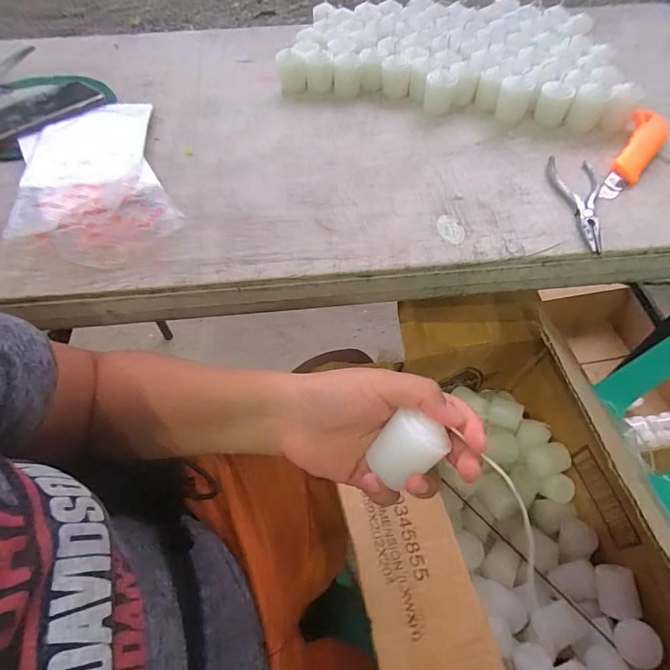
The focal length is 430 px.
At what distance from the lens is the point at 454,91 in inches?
21.71

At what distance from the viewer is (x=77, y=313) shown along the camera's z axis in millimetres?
397

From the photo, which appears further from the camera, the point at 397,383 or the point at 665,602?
the point at 665,602

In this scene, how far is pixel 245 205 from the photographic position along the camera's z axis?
447 millimetres

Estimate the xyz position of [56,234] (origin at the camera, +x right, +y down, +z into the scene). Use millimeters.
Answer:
(-257, -93, 396)

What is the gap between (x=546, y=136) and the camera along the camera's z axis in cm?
53.2

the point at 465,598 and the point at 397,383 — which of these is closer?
the point at 397,383

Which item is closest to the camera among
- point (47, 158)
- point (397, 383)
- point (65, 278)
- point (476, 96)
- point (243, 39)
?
point (397, 383)

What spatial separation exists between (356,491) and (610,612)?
0.316 meters

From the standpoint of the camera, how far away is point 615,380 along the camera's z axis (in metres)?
0.606

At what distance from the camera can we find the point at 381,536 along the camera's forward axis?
363mm

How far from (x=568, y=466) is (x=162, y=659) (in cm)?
47.5

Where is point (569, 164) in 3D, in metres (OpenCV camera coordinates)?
(0.268, -0.195, 0.490)

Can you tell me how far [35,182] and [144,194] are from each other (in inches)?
4.86

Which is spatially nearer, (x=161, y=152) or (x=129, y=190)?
(x=129, y=190)

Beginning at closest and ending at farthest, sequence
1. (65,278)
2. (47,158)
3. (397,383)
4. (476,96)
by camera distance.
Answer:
(397,383)
(65,278)
(47,158)
(476,96)

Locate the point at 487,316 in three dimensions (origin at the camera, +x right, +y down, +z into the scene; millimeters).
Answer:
(184, -23, 515)

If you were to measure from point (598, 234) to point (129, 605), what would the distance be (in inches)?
19.33

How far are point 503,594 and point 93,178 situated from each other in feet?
2.064

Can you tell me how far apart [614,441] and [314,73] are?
574 mm

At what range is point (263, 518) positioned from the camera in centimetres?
43.3

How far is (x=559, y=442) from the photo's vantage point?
542mm

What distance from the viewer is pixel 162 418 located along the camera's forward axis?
0.317 metres
